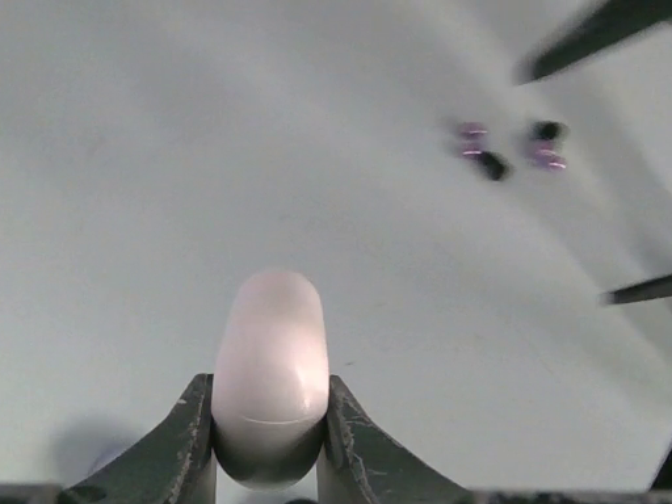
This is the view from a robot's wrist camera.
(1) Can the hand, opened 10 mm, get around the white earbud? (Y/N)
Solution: N
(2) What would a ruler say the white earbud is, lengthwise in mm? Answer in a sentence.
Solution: It's 47 mm long.
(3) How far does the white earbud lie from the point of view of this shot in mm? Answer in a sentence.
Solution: I'd estimate 108 mm.
